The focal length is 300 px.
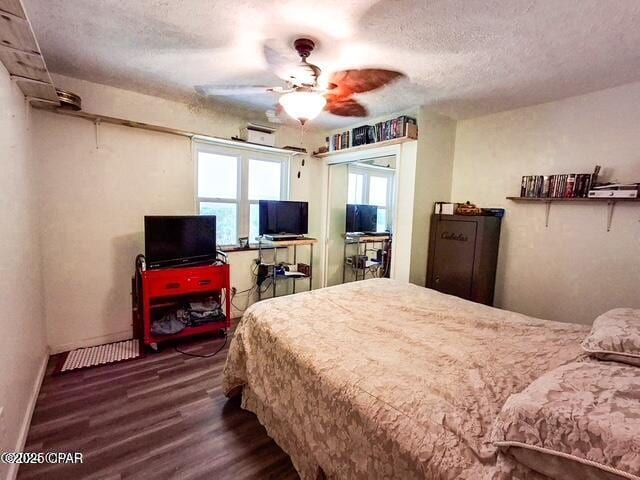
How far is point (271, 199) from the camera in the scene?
3.89 metres

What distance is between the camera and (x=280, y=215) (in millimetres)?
3723

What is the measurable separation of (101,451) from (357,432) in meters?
1.47

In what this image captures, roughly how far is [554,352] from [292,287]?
3064 millimetres

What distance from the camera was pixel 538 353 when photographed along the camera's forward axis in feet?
4.74

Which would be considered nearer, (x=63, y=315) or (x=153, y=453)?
(x=153, y=453)

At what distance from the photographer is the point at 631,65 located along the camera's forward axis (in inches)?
78.7

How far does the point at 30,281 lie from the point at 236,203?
1980 millimetres

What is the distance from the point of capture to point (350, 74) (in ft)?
7.41

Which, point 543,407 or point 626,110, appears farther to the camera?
point 626,110

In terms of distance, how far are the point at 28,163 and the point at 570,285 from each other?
437 cm

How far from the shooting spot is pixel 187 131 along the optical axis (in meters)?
3.03

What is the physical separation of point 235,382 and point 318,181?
2916 mm

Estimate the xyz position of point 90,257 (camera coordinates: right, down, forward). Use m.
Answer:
(-2.07, 0.16, 2.74)

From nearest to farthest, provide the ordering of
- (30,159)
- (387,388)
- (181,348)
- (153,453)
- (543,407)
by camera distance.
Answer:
(543,407) < (387,388) < (153,453) < (30,159) < (181,348)

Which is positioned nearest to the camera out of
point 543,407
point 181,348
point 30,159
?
point 543,407

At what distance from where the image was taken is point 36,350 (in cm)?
219

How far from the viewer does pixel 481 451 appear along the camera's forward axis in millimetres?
871

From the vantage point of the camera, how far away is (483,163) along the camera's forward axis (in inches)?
125

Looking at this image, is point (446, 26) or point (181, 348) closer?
point (446, 26)

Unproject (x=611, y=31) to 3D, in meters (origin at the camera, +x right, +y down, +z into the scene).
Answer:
(1.55, -1.11, 1.62)

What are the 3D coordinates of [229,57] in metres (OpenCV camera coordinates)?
(-0.62, -1.24, 2.07)

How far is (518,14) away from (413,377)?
1.81 m
